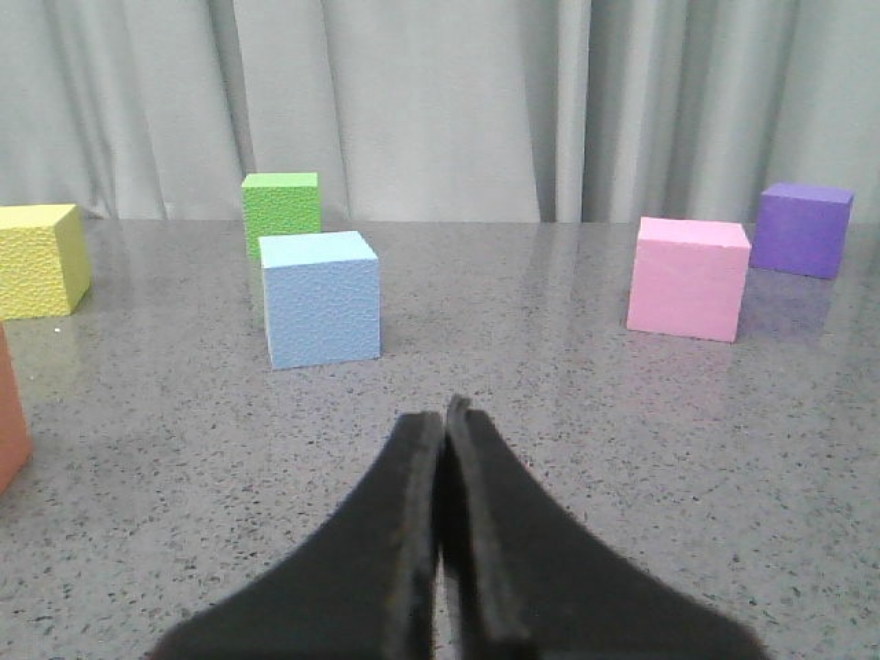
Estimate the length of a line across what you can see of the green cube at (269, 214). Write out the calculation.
True span ≈ 6.0 cm
Edges: (243, 216), (319, 211)
Apparent span = √((319 - 243)² + (216 - 211)²) = 76 px
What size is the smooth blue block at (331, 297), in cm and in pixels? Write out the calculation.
True span ≈ 6.1 cm
Edges: (264, 303), (379, 294)
Apparent span = √((379 - 264)² + (303 - 294)²) = 115 px
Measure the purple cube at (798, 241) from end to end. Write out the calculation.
True span ≈ 6.9 cm
Edges: (794, 272), (808, 186)
Apparent span = √((808 - 794)² + (272 - 186)²) = 87 px
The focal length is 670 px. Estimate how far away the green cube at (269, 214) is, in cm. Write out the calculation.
Depth = focal length × true span / apparent span = 670 × 6.0 / 76 = 52.9 cm
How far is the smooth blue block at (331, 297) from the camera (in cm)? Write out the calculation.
Depth = focal length × true span / apparent span = 670 × 6.1 / 115 = 35.5 cm
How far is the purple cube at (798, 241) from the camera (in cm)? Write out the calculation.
Depth = focal length × true span / apparent span = 670 × 6.9 / 87 = 53.1 cm
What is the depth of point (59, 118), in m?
0.661
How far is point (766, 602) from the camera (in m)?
0.217
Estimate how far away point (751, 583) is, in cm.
22.4
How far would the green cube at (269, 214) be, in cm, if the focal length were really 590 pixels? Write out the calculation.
Depth = focal length × true span / apparent span = 590 × 6.0 / 76 = 46.6 cm
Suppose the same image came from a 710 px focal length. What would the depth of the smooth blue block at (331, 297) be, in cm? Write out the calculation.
Depth = focal length × true span / apparent span = 710 × 6.1 / 115 = 37.7 cm
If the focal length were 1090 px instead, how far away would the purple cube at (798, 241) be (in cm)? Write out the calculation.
Depth = focal length × true span / apparent span = 1090 × 6.9 / 87 = 86.4 cm
